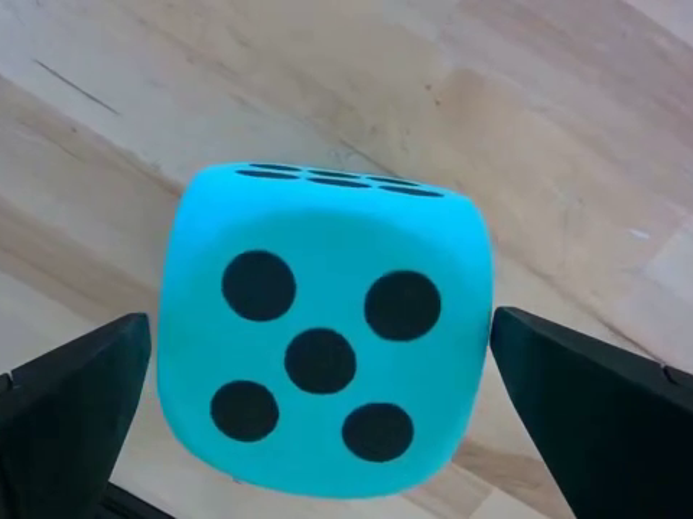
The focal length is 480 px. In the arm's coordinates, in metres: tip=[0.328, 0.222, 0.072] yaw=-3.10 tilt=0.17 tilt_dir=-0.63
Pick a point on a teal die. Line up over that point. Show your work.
Teal die: pixel (319, 332)
Going straight down, the gripper lands at: (334, 337)
Gap right in the picture ≈ -0.004 m
Gap up in the picture ≈ 0.002 m
Picture right, in the arm's axes = (cos(yaw), sin(yaw)) = (cos(-3.10), sin(-3.10)) = (-0.999, -0.042)
Picture up, in the arm's axes = (-sin(yaw), cos(yaw)) = (0.042, -0.999)
Move = gap right * picture right + gap up * picture up = -0.004 * (-0.999, -0.042) + 0.002 * (0.042, -0.999) = (0.004, -0.002) m
Target = tip + move = (0.328, 0.222) + (0.004, -0.002) = (0.332, 0.220) m
Distance to move = sqrt(0.004^2 + (-0.002)^2) = 0.004 m
Already lined up (within 0.02 m)? 0.004 < 0.02, so yes
